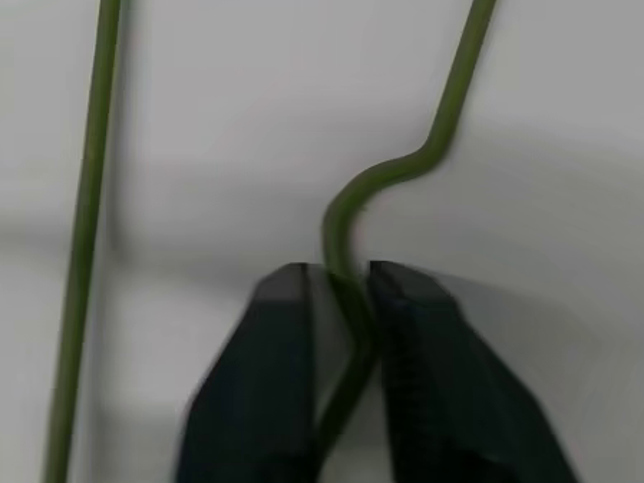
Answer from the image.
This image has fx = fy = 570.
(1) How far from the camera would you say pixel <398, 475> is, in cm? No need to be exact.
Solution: about 8cm
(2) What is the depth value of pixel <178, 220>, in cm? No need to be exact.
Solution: about 10cm
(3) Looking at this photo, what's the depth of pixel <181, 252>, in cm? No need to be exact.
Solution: about 10cm
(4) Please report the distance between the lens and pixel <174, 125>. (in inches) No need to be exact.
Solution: about 4in
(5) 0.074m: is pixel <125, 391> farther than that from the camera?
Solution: yes
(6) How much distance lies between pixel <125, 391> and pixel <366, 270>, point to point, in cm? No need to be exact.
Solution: about 5cm
